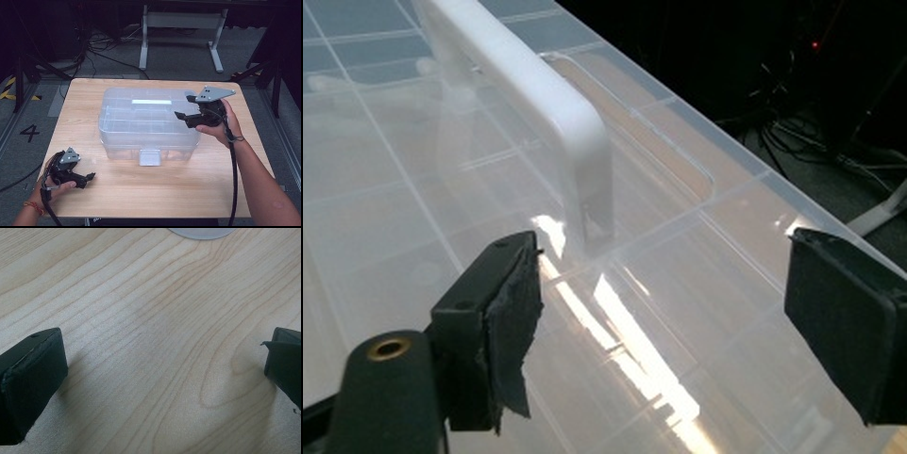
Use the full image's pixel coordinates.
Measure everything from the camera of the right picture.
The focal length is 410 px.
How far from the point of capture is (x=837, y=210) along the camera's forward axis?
4.792ft

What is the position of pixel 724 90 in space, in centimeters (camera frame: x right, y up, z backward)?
(47.1, 53.6, -157.6)

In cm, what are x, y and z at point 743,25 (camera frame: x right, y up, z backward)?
(48.4, 70.1, -139.4)

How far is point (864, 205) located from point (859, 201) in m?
0.02

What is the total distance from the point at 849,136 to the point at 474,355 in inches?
70.34

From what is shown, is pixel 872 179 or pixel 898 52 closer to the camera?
pixel 898 52

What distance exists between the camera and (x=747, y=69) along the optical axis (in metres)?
1.48

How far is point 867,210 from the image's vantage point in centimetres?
148.2

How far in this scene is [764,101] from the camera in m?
1.67

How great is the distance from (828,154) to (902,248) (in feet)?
1.53

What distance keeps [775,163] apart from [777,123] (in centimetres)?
31.7

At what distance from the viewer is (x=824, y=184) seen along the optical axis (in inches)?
61.35

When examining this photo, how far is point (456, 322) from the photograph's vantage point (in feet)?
0.22

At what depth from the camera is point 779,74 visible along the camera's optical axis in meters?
1.64

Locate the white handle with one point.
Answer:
(532, 90)

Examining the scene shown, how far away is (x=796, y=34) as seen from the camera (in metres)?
1.57
